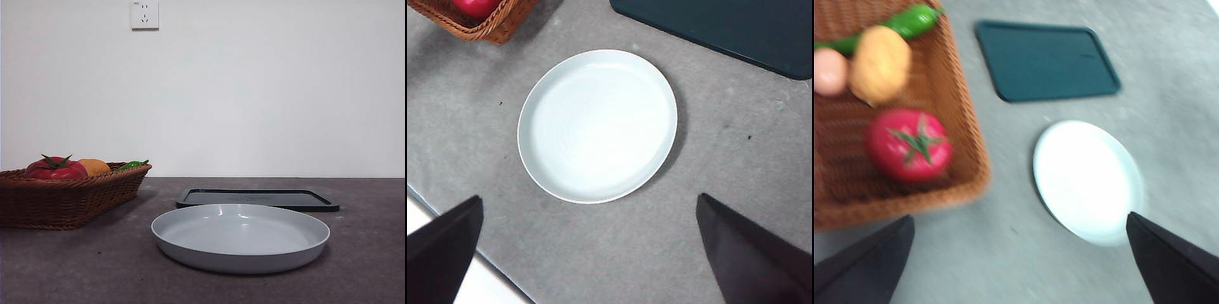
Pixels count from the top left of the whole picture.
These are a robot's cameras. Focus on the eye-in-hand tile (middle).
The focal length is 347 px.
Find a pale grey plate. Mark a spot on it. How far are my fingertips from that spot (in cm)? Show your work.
Where the fingertips would meet: pixel (592, 205), depth ≈ 12.3 cm
Pale grey plate: pixel (597, 125), depth ≈ 40.4 cm
Forward = object depth - fingertip depth = 40.4 - 12.3 = 28.1 cm
Right of the fingertips ≈ 0.8 cm
Down from the fingertips ≈ -2.5 cm
Total distance = sqrt(forward^2 + right^2 + down^2) = sqrt(28.1^2 + 0.8^2 + (-2.5)^2) = 28.2 cm
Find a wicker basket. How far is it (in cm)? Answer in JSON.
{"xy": [502, 19], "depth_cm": 44.1}
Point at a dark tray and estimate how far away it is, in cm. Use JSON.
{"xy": [726, 2], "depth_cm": 41.5}
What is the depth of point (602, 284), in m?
0.341
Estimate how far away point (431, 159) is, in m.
0.459
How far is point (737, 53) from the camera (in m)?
0.381
